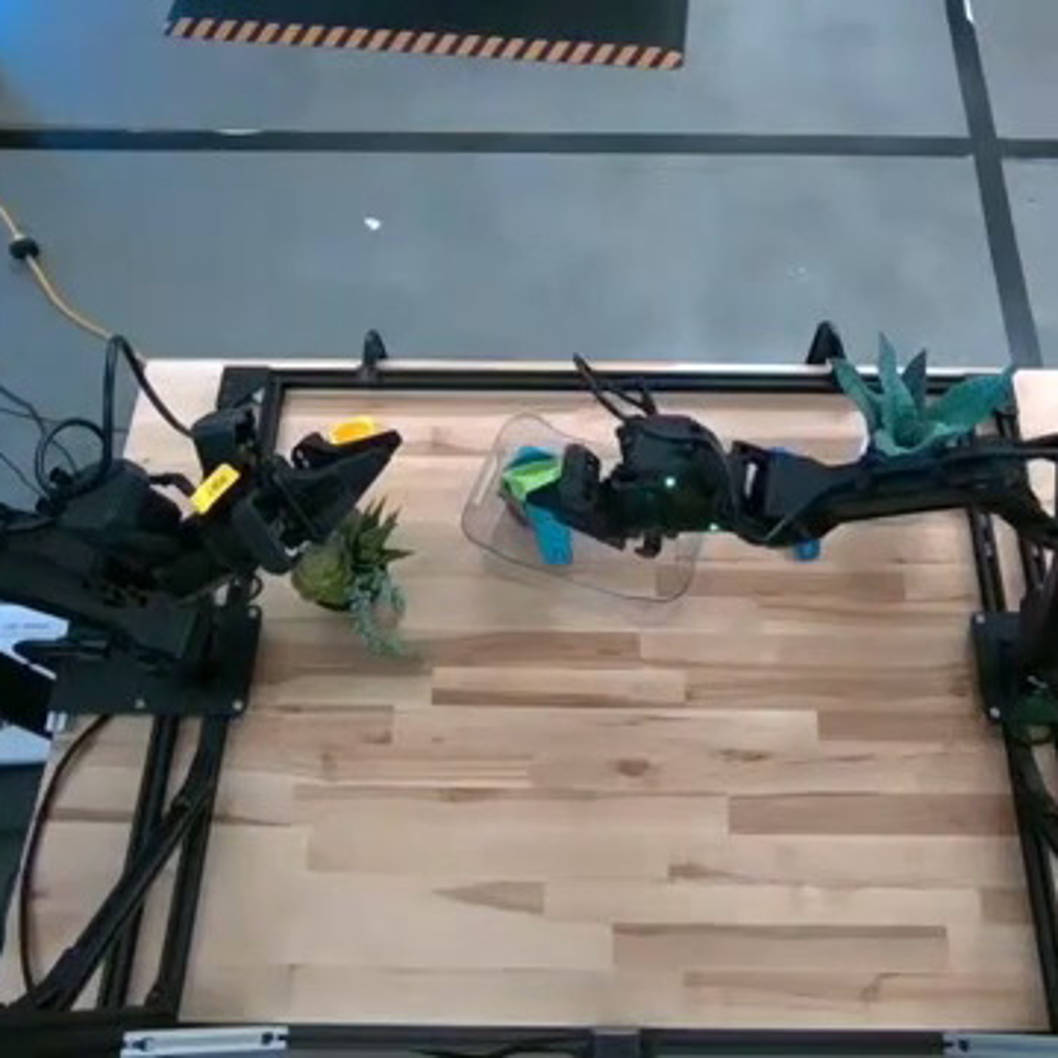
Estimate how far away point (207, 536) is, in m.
0.69
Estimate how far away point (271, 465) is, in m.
0.71
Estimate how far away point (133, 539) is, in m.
0.65
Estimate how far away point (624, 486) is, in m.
0.89
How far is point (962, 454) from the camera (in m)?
0.72
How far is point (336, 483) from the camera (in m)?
0.67
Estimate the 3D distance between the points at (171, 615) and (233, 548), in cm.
27.0
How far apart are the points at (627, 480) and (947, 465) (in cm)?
29.7
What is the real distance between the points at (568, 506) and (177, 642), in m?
0.41
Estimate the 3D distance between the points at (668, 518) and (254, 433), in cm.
36.8
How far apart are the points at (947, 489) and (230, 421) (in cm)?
53.2
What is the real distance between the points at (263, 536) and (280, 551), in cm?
1.5
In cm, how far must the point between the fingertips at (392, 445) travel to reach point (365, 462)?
3.3
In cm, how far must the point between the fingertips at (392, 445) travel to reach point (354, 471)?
4.0
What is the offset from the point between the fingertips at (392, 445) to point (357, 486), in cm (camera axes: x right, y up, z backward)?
-2.0, -3.1, 2.4
